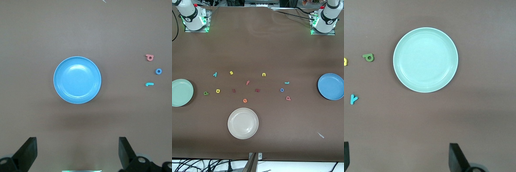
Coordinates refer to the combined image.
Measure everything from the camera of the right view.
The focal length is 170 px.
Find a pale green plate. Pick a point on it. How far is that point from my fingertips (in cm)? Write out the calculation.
Where the fingertips would meet: pixel (400, 146), depth ≈ 16.4 cm
Pale green plate: pixel (425, 60), depth ≈ 54.0 cm
Ahead = object depth − fingertip depth = 54.0 − 16.4 = 37.6 cm
Right of the fingertips ≈ 5.5 cm
Down from the fingertips ≈ -13.8 cm
Distance = √(ahead² + right² + down²) = √(37.6² + 5.5² + (-13.8)²) = 40.4 cm
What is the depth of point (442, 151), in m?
0.613
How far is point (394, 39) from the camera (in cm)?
53.1
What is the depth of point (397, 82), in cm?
56.1
